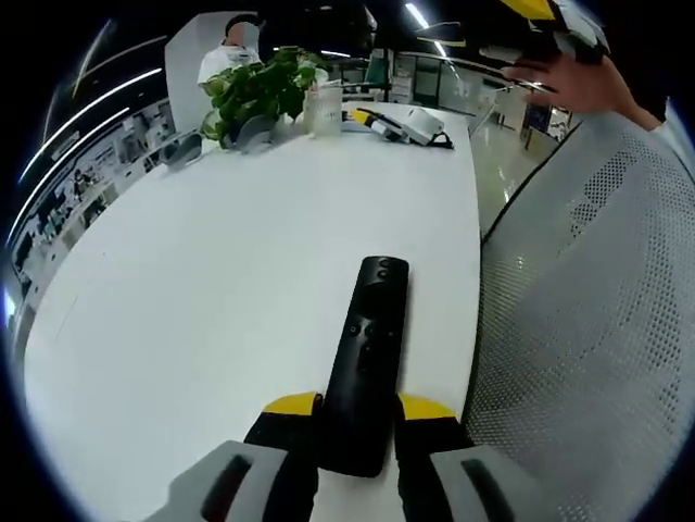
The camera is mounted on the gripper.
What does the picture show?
A gripper with yellow-tipped fingers is at a black remote on a white table in an office-like room, with a green plant and a person in the background.
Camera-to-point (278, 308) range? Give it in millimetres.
161
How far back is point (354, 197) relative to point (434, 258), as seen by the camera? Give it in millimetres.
70
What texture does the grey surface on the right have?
It is a mesh covered in small holes.
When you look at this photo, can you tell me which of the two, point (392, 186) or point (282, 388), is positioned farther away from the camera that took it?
point (392, 186)
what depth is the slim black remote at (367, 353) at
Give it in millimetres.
112
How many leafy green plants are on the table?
There is one leafy green plant on the table.
